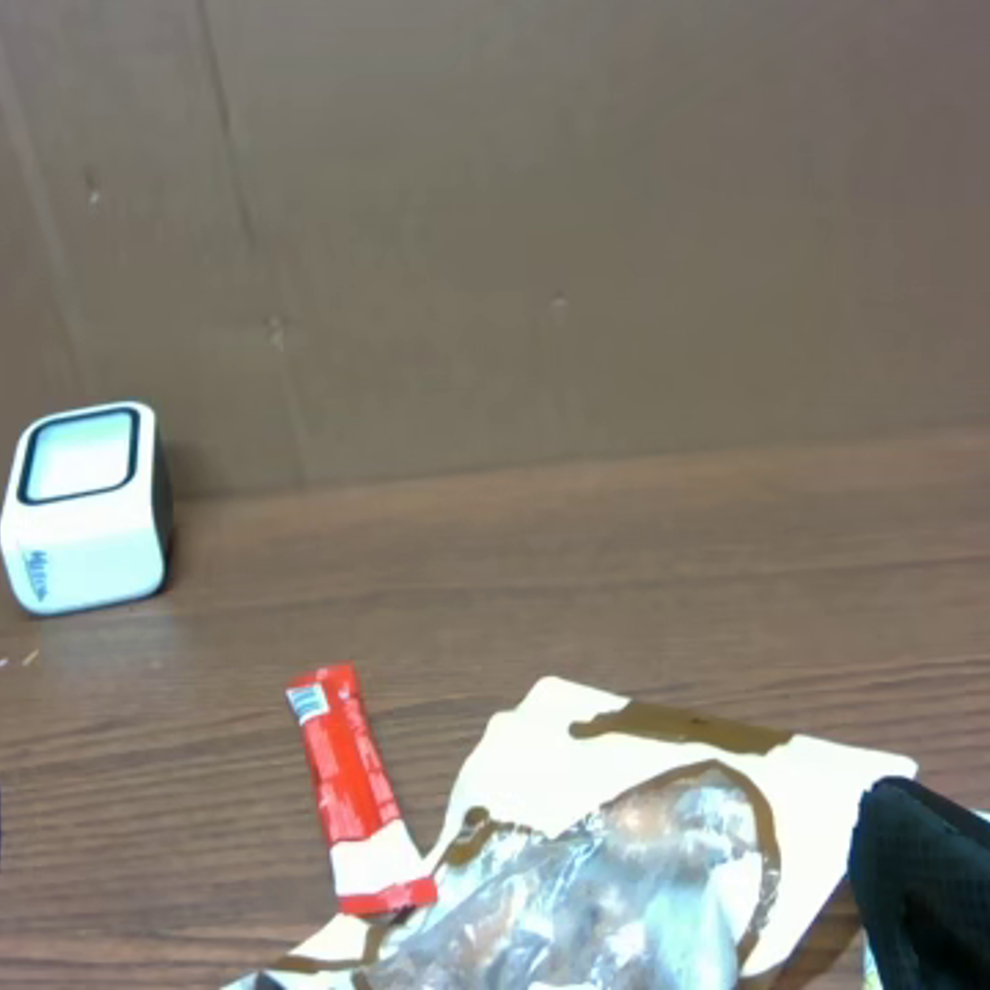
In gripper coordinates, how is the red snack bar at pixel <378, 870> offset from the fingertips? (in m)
The gripper-frame move from the fingertips to the red snack bar at pixel <378, 870> is 0.019 meters to the left, 0.177 meters down and 0.154 meters forward.
